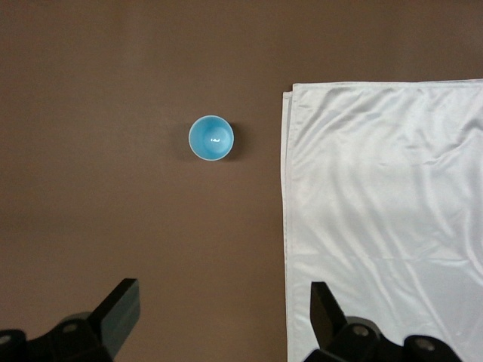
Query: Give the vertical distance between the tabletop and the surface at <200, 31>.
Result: About 0.000 m.
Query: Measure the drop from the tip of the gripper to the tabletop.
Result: About 0.425 m.
